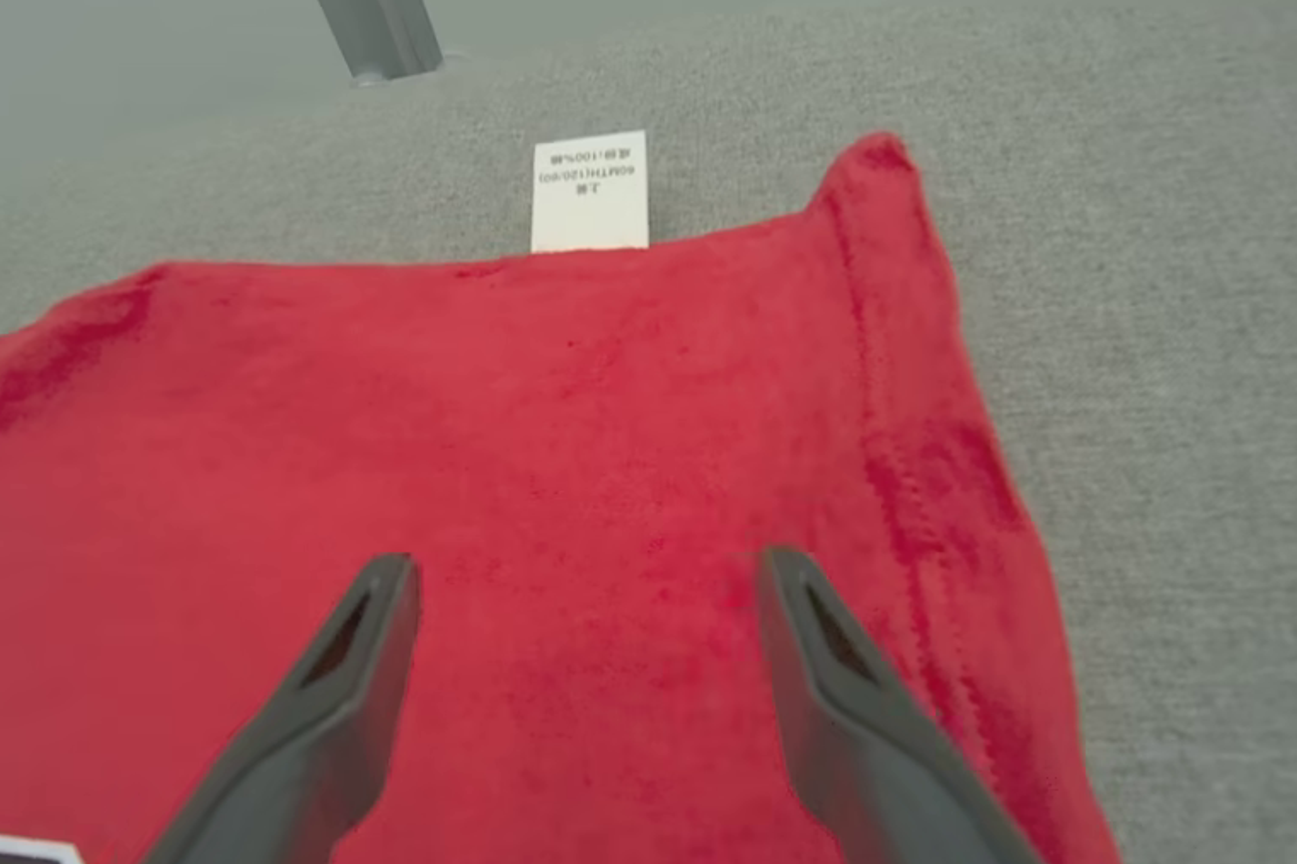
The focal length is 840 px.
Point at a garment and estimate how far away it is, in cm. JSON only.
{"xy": [4, 559], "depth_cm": 18.0}
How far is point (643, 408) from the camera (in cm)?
15.8
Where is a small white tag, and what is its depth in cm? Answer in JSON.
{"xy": [588, 172], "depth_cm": 19.2}
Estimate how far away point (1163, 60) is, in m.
0.201
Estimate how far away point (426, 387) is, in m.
0.171
